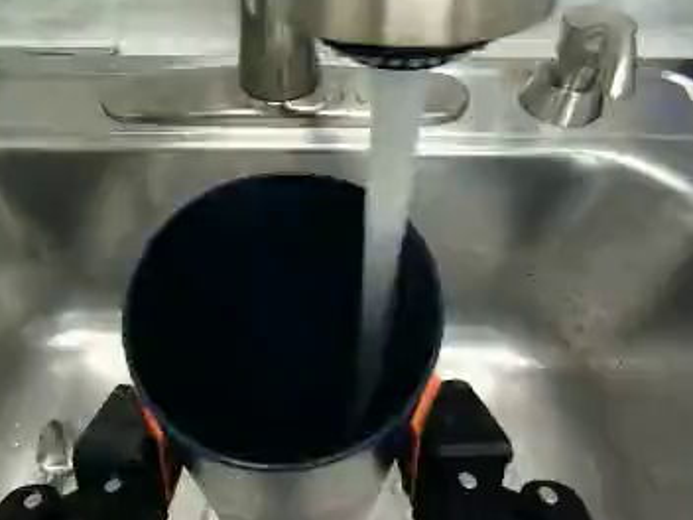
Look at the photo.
[request] Nearer to camera: the surface at (654, 465), or the surface at (595, 455)? Tell me briefly.
[reply] The surface at (654, 465) is nearer.
[request] Nearer to camera: the surface at (656, 284), or the surface at (343, 349)? Tell me briefly.
[reply] The surface at (343, 349) is nearer.
[request] Give the depth of the surface at (595, 513) relative to the camera. Tell me briefly.
[reply] 32.7 cm.
[request] More than 50 cm between the camera and the surface at (599, 406)? Answer yes or no.
[reply] No
[request] I'm wondering how far the surface at (599, 406) is from the surface at (343, 349). Tell me briefly.
[reply] Close to 24.4 cm.
[request] For the log: distance between the surface at (654, 465) and the surface at (595, 455)? Tell me briefly.
[reply] Roughly 5.7 cm.
